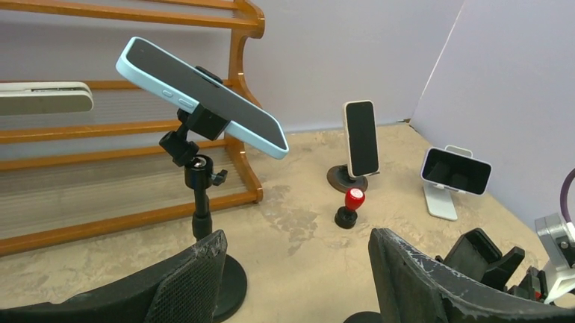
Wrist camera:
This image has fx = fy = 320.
**To separate the red-topped knob from the gripper, is it good advice to move the red-topped knob toward the camera image's left?**
no

**Which wording, closer to or farther from, turns 'the phone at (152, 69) is ___ the lens than the red-topped knob' into an incorrect statement?**
farther from

**If a scanner bar swept this photo starting at its right side, which would it pass over sooner, the phone or the red-topped knob?**
the red-topped knob

**If the items were listed from top to bottom as they appear in the image, would the red-topped knob come after the phone?**
yes

**Moving your eyes upward from the bottom of the picture, which do you hit first: the phone or the red-topped knob?**
the red-topped knob

**Moving sideways at a steady speed, the phone would exit the picture quickest by heading which way, left or right?**
left

